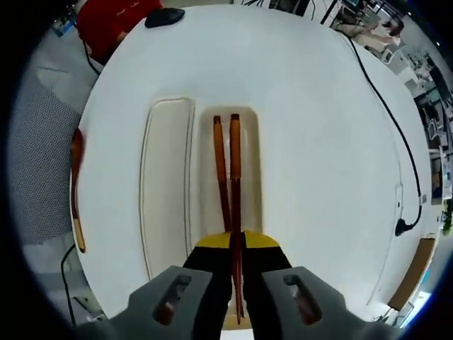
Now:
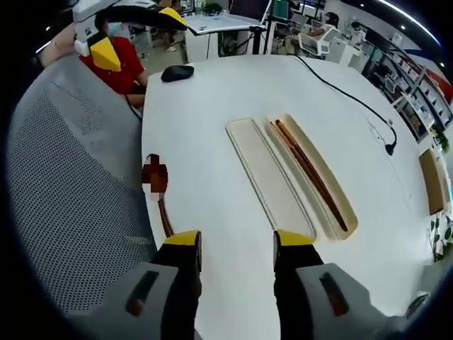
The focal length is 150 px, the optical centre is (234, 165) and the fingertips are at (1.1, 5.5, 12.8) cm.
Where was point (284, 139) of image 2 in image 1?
[221, 155]
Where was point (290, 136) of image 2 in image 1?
[237, 155]
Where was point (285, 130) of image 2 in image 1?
[236, 140]
